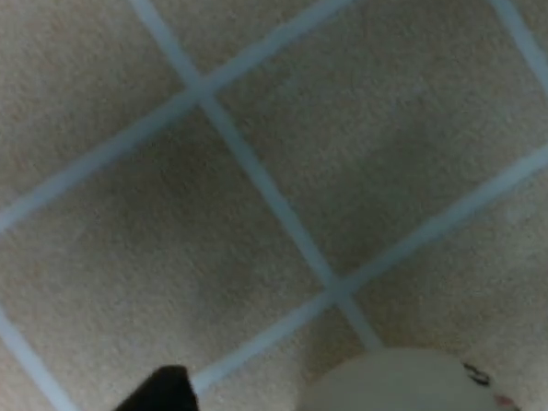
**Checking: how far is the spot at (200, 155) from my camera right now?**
135 millimetres.

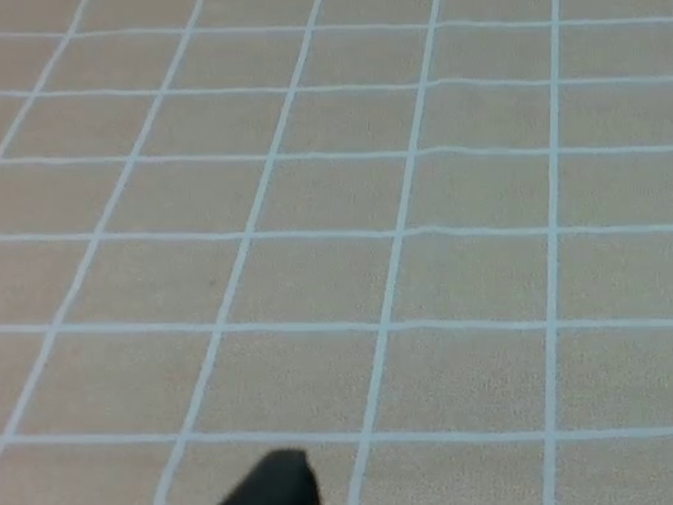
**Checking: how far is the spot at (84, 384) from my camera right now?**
328 millimetres.

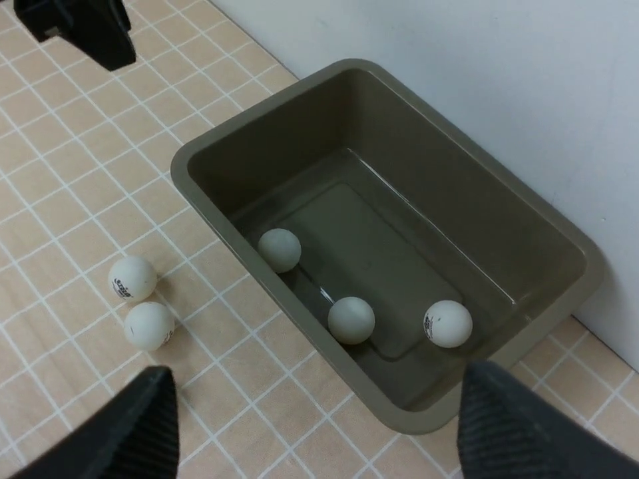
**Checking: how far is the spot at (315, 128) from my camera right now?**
590 millimetres.

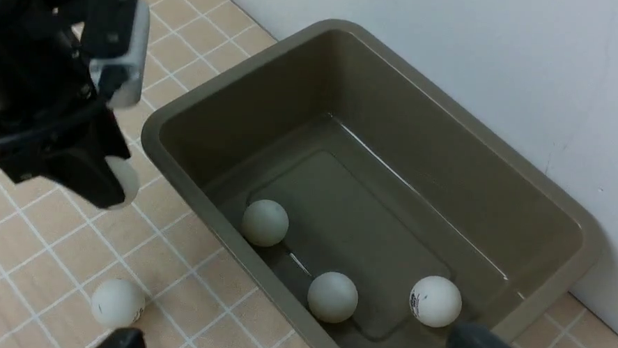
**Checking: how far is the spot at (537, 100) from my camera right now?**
471 millimetres.

